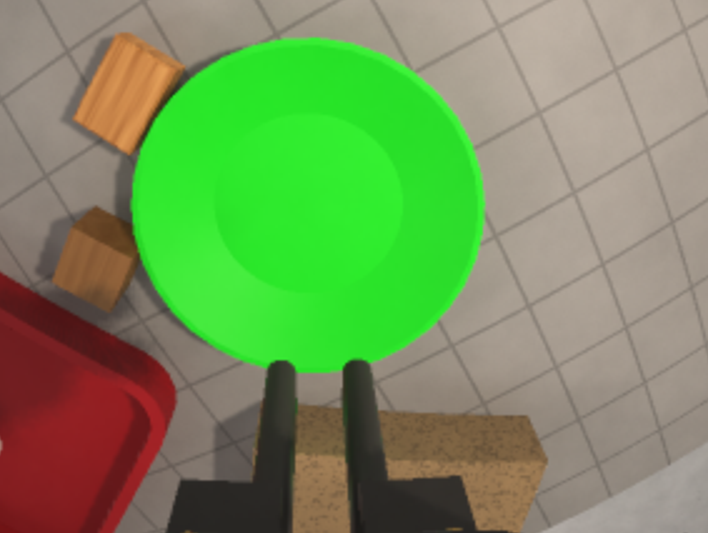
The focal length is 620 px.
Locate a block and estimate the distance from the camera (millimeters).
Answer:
[128, 91], 241 millimeters

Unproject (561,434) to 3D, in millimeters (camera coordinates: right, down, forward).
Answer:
(122, 102, 349)

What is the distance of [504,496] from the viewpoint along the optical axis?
31.0 cm

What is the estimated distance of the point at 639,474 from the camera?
0.37 meters

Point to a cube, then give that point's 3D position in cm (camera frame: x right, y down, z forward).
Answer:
(98, 258), at (-11.3, -0.1, 26.0)

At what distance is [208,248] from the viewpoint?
0.28m

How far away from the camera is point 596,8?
0.835 ft

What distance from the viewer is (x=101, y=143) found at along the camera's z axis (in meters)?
0.27

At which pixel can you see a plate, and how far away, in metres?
(308,203), 0.282 metres

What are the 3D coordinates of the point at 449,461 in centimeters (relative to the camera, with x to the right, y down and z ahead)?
(4.7, 9.8, 29.8)

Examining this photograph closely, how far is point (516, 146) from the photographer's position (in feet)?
0.92

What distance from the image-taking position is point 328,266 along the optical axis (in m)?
0.29

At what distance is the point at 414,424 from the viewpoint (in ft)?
1.07

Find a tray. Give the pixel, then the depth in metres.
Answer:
(26,391), 0.322 metres
